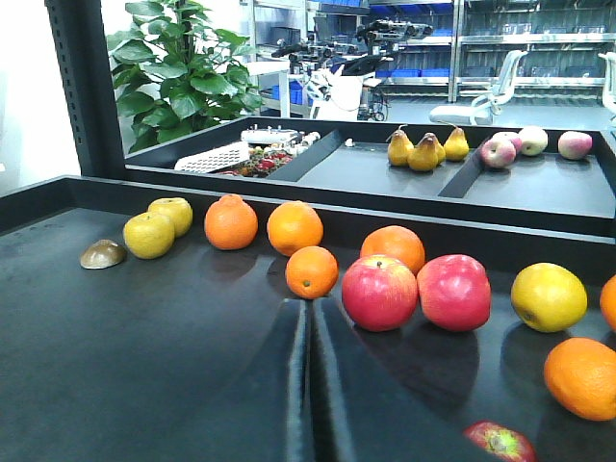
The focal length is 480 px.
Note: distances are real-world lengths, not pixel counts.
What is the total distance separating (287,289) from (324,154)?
30.95 inches

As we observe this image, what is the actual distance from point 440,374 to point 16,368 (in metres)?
0.48

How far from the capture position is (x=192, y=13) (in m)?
2.49

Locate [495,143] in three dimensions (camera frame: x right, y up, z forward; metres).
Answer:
(0.493, 0.188, 1.243)

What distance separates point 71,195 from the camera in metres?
1.07

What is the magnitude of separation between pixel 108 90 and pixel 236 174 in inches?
13.73

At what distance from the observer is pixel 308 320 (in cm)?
11.2

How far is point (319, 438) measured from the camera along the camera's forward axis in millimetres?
101

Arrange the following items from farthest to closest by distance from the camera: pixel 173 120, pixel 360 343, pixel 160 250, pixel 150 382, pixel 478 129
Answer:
pixel 173 120, pixel 478 129, pixel 160 250, pixel 150 382, pixel 360 343

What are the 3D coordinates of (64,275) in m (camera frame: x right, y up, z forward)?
(-0.384, -0.095, 0.766)

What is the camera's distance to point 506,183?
1153 millimetres

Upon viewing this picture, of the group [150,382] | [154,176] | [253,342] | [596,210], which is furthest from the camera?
[154,176]

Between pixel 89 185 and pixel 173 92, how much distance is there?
4.723 ft

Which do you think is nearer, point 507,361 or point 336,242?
point 507,361

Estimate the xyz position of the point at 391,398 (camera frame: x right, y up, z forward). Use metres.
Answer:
(0.013, -0.029, 0.075)

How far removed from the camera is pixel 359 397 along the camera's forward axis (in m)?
0.07

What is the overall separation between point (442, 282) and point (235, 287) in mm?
312

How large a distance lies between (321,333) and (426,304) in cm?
50.5

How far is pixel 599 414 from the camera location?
0.43 metres

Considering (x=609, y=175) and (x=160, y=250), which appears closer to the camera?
(x=160, y=250)

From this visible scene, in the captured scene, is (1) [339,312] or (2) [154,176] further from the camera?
(2) [154,176]

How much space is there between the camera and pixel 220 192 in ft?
3.41

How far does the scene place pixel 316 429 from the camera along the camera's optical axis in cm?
9.9
